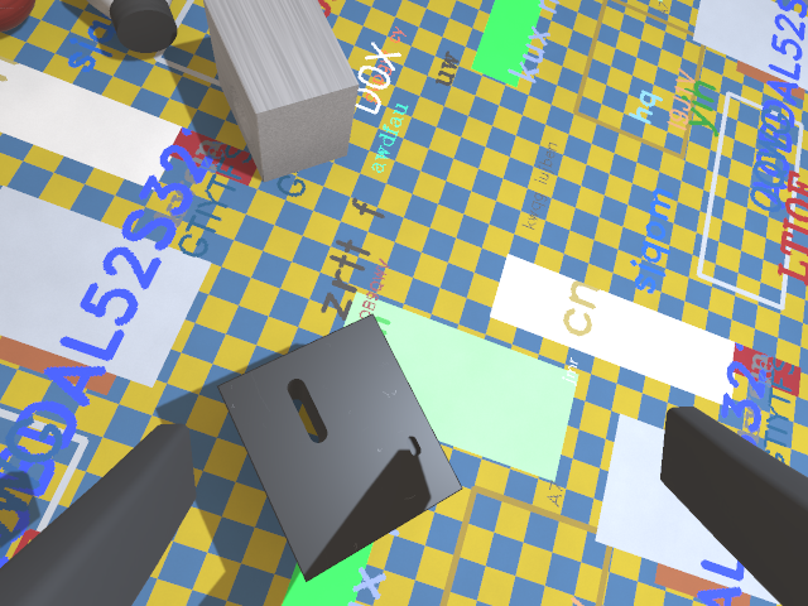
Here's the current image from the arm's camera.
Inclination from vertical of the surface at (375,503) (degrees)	90
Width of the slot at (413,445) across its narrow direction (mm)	4
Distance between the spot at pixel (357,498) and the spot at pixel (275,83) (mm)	182
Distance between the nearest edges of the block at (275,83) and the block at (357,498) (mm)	105
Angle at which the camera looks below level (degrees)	71
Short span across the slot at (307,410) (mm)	7
